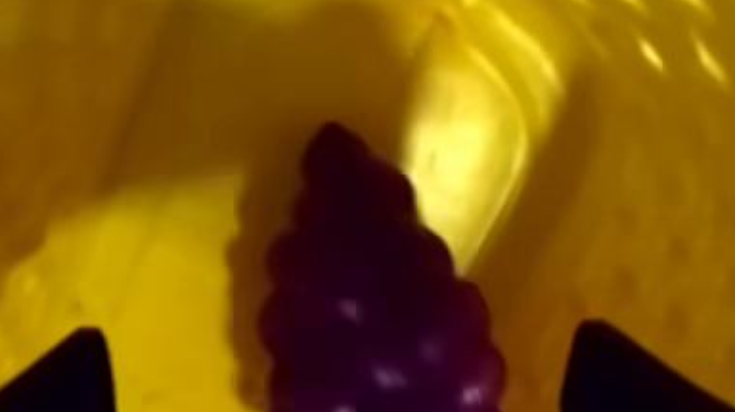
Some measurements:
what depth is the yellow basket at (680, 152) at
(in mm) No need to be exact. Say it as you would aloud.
one hundred seventy-six millimetres
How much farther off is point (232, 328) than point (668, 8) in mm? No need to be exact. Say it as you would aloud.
eighty millimetres
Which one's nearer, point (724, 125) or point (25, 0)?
point (25, 0)
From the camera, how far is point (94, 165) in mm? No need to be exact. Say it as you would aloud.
one hundred eighty-six millimetres
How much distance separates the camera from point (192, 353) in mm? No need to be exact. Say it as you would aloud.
two hundred twenty-two millimetres
